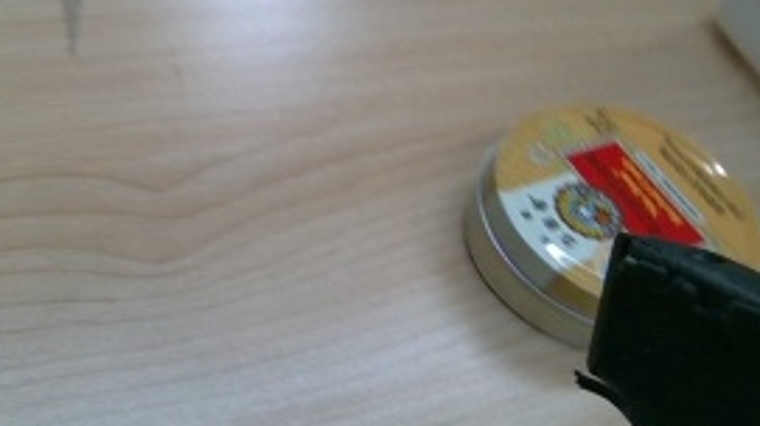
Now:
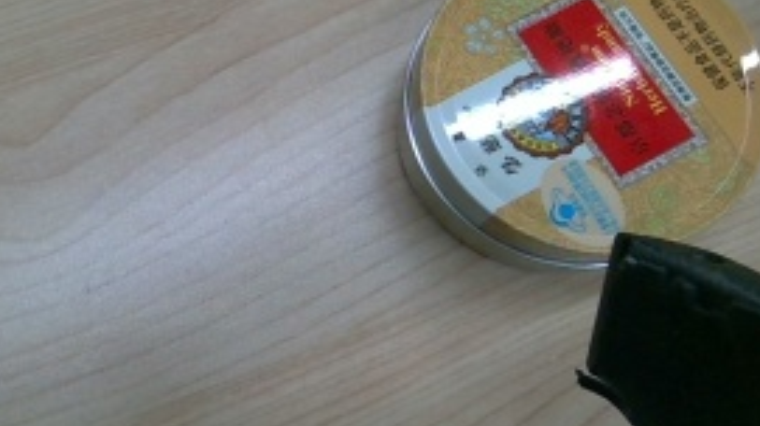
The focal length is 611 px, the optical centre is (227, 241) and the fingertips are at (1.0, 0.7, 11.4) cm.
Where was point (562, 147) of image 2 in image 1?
[606, 234]
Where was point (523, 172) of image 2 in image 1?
[578, 247]
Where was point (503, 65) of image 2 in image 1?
[557, 174]
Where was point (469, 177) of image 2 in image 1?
[537, 244]
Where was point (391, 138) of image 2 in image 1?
[459, 232]
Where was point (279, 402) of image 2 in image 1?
[362, 425]
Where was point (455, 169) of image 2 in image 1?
[526, 236]
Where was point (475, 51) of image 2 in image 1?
[535, 162]
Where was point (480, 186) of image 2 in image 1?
[547, 251]
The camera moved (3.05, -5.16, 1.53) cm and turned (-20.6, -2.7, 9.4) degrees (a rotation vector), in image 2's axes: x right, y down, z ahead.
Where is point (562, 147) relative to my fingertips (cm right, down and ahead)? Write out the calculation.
Same point in image 1: (606, 234)
Lens distortion: small
With the camera's turn undone = (606, 234) rotated by (20.6, 2.7, -9.4) degrees = (660, -76)
Shift in y = -76 - 147 = -223 px
Pixels from centre = -76 - 241 = -317 px
Depth = (focal length × move down - pixels from centre × move ahead) / shift = (611 × (-5.16) - (-317) × 1.53) / (-223) = (-3152.76 - (-485.01)) / (-223) = -2667.75 / (-223) = 12.0 cm
Right of the camera = (x - centre x) × depth / focal length = (562 - 227) × 12.0 / 611 = 6.6 cm
Down from the camera = (y - centre y) × depth / focal length = (147 - 241) × 12.0 / 611 = -1.8 cm
From the fingertips = (right, down, depth) - fingertips = (6.6, -1.8, 12.0) - (1.0, 0.7, 11.4) = (5.6, -2.5, 0.6) cm
Would the fingertips close on that exact spot? no
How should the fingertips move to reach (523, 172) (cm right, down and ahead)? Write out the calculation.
Same point in image 1: (578, 247)
Lens distortion: small
With the camera's turn undone = (578, 247) rotated by (20.6, 2.7, -9.4) degrees = (626, -54)
Shift in y = -54 - 172 = -226 px
Pixels from centre = -54 - 241 = -295 px
Depth = (focal length × move down - pixels from centre × move ahead) / shift = (611 × (-5.16) - (-295) × 1.53) / (-226) = (-3152.76 - (-451.35)) / (-226) = -2701.41 / (-226) = 12.0 cm
Right of the camera = (x - centre x) × depth / focal length = (523 - 227) × 12.0 / 611 = 5.8 cm
Down from the camera = (y - centre y) × depth / focal length = (172 - 241) × 12.0 / 611 = -1.4 cm
From the fingertips = (right, down, depth) - fingertips = (5.8, -1.4, 12.0) - (1.0, 0.7, 11.4) = (4.8, -2.1, 0.6) cm
Would the fingertips close on that exact spot? no
